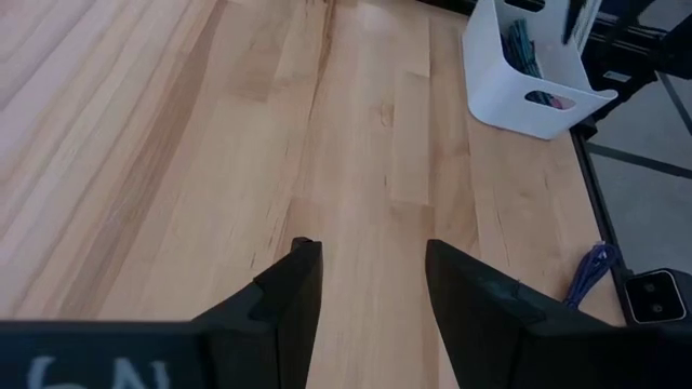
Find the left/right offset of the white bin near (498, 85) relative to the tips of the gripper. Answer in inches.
right: 6.2

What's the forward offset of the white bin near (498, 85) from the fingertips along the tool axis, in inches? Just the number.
12.3

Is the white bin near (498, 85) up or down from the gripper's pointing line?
up

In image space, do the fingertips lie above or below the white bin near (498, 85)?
below

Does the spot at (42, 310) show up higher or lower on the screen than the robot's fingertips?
lower

